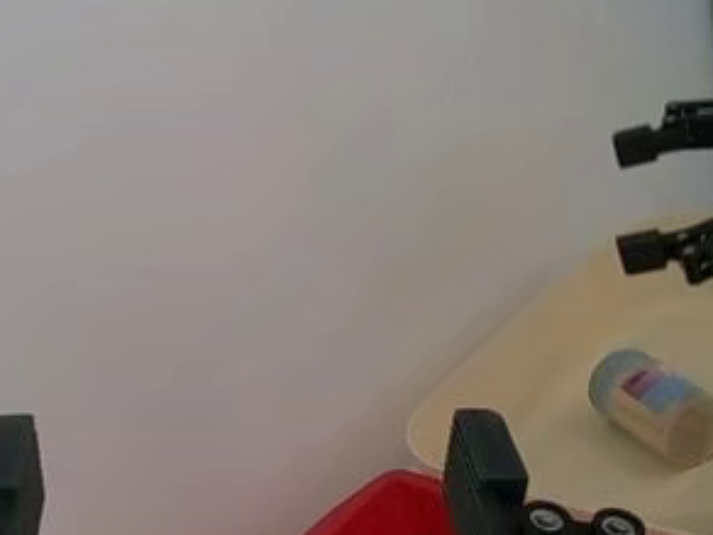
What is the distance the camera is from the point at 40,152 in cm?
47.4

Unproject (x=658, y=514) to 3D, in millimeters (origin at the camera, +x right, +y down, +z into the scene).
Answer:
(176, 146, 580)

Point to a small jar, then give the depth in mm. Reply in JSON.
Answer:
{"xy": [662, 404], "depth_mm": 609}

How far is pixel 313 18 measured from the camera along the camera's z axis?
60.7 cm

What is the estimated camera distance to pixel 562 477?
63.2cm

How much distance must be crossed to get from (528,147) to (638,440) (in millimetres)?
251

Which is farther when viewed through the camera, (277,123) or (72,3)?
(277,123)

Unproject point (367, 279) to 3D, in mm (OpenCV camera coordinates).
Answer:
(6, 9, 658)

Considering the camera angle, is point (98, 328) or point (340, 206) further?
point (340, 206)

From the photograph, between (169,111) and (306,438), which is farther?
(306,438)

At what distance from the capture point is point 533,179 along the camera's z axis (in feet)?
2.59

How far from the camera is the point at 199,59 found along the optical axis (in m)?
0.54

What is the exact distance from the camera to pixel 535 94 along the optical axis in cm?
78.2

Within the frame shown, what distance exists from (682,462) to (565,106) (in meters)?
0.32

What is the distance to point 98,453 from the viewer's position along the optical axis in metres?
0.51

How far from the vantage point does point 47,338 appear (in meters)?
0.48

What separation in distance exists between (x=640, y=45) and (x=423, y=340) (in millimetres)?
363

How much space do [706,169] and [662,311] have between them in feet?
0.89
